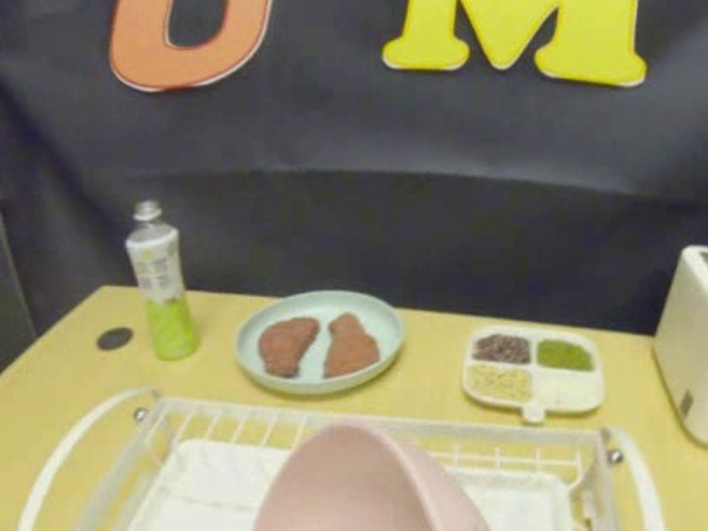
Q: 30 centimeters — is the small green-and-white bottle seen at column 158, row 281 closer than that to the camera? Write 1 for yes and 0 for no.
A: 0
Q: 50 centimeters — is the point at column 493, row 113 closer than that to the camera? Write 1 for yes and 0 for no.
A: 0
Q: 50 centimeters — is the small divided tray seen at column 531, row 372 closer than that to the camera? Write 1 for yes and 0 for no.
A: 0
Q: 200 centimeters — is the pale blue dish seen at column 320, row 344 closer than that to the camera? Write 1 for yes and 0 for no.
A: 1
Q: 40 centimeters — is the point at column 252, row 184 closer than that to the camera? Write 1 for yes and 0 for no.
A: 0
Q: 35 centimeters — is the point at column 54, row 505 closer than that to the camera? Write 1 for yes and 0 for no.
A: 0
